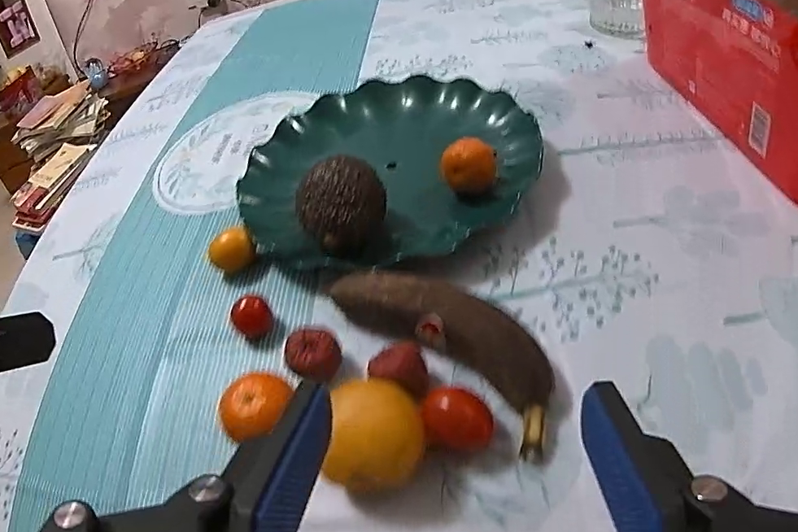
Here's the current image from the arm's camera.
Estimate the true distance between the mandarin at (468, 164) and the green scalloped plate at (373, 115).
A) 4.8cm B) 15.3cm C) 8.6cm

B) 15.3cm

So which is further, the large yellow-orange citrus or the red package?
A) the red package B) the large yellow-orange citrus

A) the red package

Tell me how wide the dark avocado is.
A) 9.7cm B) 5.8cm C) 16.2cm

B) 5.8cm

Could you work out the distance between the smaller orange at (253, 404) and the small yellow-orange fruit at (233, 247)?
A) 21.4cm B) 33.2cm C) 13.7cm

C) 13.7cm

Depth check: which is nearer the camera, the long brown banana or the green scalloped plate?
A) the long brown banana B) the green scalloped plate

A) the long brown banana

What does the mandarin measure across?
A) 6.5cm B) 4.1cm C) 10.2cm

B) 4.1cm

